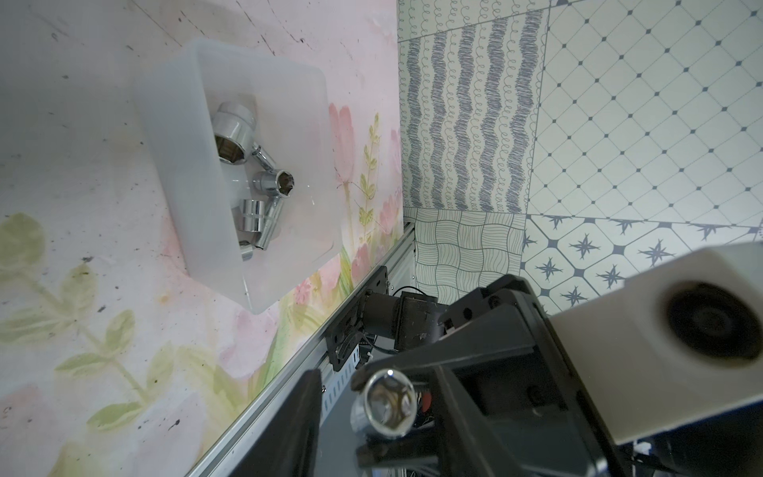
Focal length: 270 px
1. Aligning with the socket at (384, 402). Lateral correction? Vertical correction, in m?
right by 0.003 / down by 0.002
